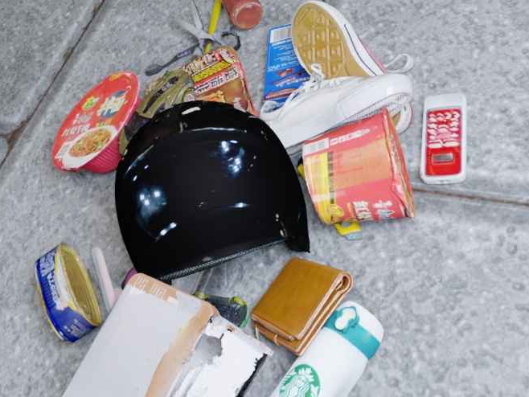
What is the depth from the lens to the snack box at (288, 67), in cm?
114.5
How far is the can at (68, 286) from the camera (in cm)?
102.7
